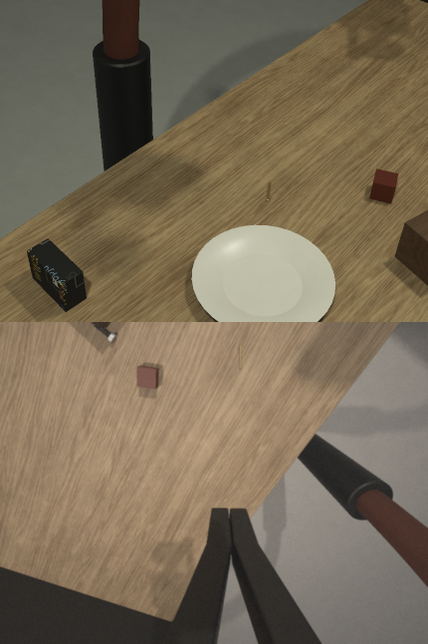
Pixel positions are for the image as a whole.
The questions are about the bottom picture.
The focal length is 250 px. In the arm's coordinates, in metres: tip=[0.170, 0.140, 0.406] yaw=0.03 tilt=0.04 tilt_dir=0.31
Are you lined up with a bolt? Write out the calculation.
Bolt: at (109, 336)
Where the gripper would land: (210, 405)
Error right in the image ~ -0.144 m
Error up in the image ~ 0.093 m
Image right, in the arm's axes = (cos(yaw), sin(yaw)) = (cos(0.03), sin(0.03)) = (1.000, 0.030)
Image up, in the arm's axes = (-sin(yaw), cos(yaw)) = (-0.030, 1.000)
Move = error right * image right + error up * image up = -0.144 * (1.000, 0.030) + 0.093 * (-0.030, 1.000) = (-0.147, 0.089) m
New position = tip + move = (0.170, 0.140) + (-0.147, 0.089) = (0.023, 0.229) m
Distance to move = sqrt((-0.147)**2 + 0.089**2) = 0.172 m
Lined up (within 0.02 m)? 0.172 >= 0.02, so no
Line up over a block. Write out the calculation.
Block: at (147, 377)
Where the gripper would land: (210, 405)
Error right in the image ~ -0.095 m
Error up in the image ~ 0.042 m
Image right, in the arm's axes = (cos(yaw), sin(yaw)) = (cos(0.03), sin(0.03)) = (1.000, 0.030)
Image up, in the arm's axes = (-sin(yaw), cos(yaw)) = (-0.030, 1.000)
Move = error right * image right + error up * image up = -0.095 * (1.000, 0.030) + 0.042 * (-0.030, 1.000) = (-0.096, 0.039) m
New position = tip + move = (0.170, 0.140) + (-0.096, 0.039) = (0.074, 0.179) m
Distance to move = sqrt((-0.096)**2 + 0.039**2) = 0.104 m
Already lined up (within 0.02 m)? 0.104 >= 0.02, so no
